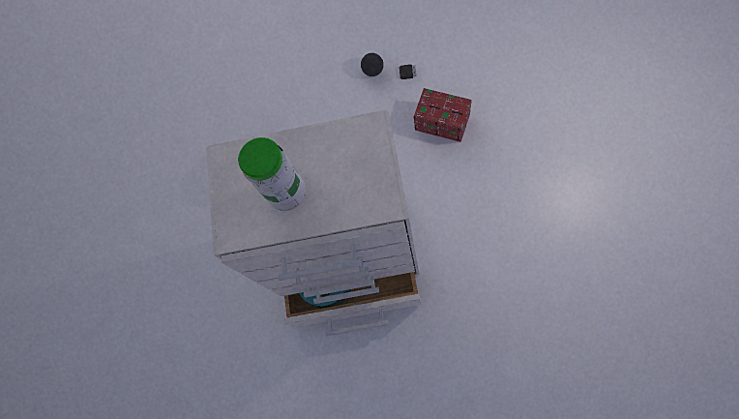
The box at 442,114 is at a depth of 1.2 m.
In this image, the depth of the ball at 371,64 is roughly 1.3 m.
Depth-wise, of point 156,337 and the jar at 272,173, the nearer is the jar at 272,173.
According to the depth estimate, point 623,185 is 1.2 m from the camera.
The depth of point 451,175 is 1.3 m.
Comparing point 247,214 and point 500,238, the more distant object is point 500,238.
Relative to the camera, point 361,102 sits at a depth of 1.4 m.
